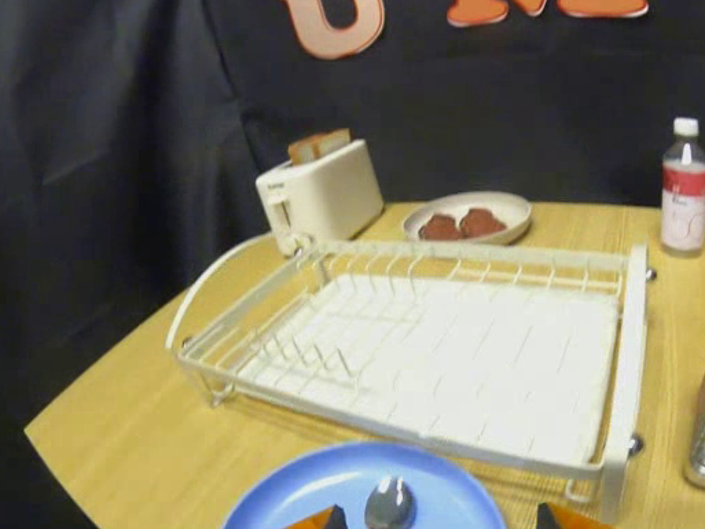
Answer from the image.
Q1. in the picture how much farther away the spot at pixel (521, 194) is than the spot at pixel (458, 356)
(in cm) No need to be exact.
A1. 40 centimetres

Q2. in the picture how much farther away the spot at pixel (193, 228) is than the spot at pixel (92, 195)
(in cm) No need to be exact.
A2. 18 centimetres

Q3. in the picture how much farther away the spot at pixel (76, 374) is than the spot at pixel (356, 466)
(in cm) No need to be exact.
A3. 61 centimetres

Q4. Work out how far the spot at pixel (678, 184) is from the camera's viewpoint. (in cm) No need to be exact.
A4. 40 centimetres

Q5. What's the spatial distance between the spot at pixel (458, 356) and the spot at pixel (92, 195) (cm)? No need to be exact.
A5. 92 centimetres

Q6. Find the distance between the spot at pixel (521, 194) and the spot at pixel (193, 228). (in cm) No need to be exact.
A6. 77 centimetres

